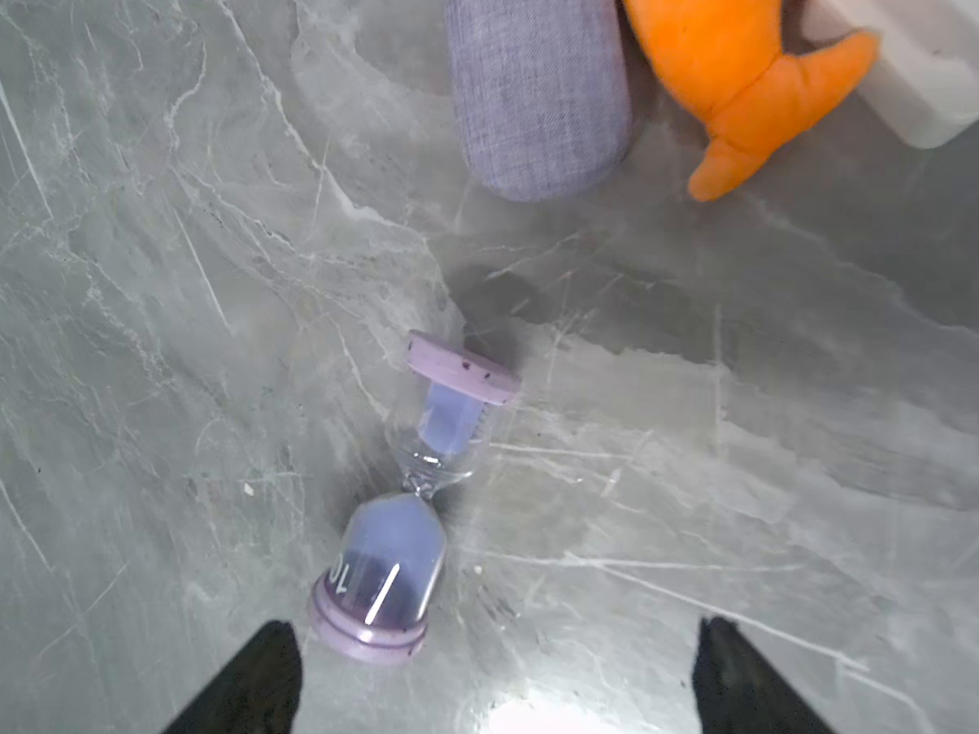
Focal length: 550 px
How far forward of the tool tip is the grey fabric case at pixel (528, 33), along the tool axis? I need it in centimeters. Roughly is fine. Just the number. 14
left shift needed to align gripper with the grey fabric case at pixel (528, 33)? No.
